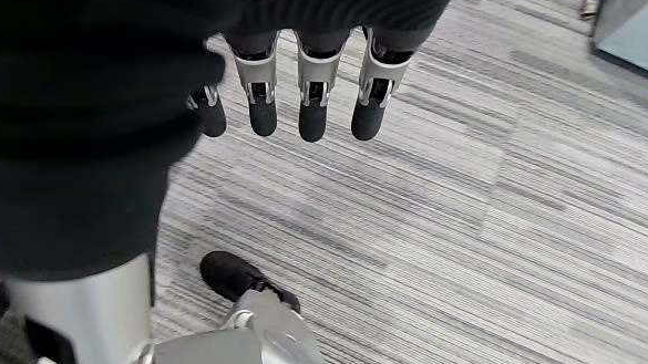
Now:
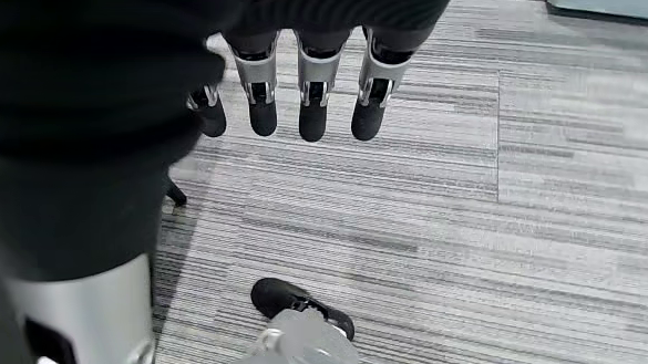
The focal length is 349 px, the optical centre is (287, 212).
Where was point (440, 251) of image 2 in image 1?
[407, 274]
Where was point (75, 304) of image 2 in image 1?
on the gripper
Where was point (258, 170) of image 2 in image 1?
[248, 145]
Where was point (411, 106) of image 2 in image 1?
[422, 116]
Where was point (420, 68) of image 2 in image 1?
[443, 76]
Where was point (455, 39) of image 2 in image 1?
[488, 54]
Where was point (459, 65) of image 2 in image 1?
[482, 84]
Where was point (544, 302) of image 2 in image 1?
[490, 347]
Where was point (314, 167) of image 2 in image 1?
[306, 156]
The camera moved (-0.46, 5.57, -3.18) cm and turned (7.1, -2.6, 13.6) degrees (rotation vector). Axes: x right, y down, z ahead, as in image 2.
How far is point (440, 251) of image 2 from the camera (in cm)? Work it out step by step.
Same point in image 1: (407, 274)
Lens distortion: small
Without the rotation = (407, 274) rotated by (-7.1, 2.6, -13.6) degrees = (445, 287)
Parallax in y = 287 − 251 = 36 px
Pixels from centre = 287 − 212 = 75 px
Depth = (focal length × move down − pixels from centre × move ahead) ÷ parallax = (349 × 5.57 − 75 × (-3.18)) ÷ 36 = (1943.93 − (-238.5)) ÷ 36 = 2182.43 ÷ 36 = 60.6 cm
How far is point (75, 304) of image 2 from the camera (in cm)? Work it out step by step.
Same point in image 1: it moves with the camera, so can't triangulate
Depth by eye ≈ 6.8 cm
